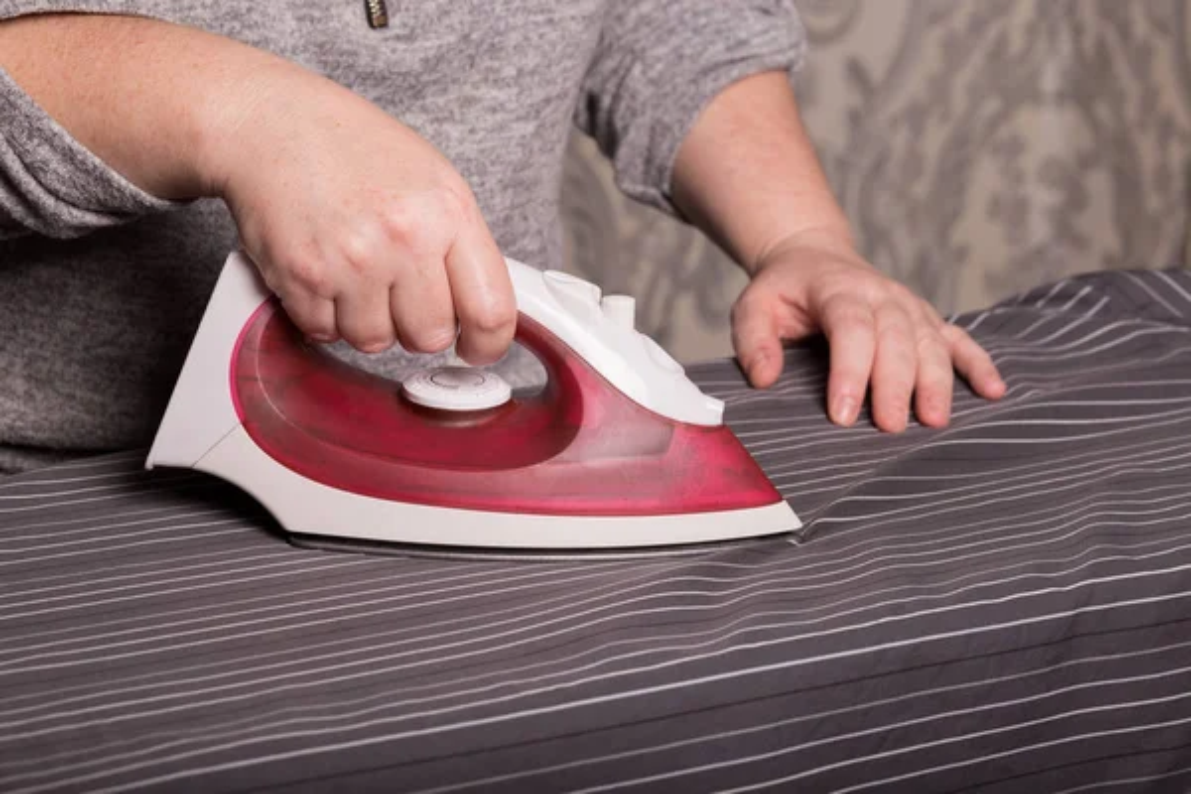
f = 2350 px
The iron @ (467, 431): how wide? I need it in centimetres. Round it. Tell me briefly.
About 12 centimetres across.

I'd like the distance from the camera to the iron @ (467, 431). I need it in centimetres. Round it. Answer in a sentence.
The iron @ (467, 431) sits about 101 centimetres away.

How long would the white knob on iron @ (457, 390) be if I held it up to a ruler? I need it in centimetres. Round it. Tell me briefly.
Somewhere around 5 centimetres.

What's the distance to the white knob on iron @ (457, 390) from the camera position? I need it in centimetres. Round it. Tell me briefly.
Approximately 102 centimetres.

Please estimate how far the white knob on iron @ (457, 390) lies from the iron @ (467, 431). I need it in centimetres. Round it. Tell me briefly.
Around 2 centimetres.

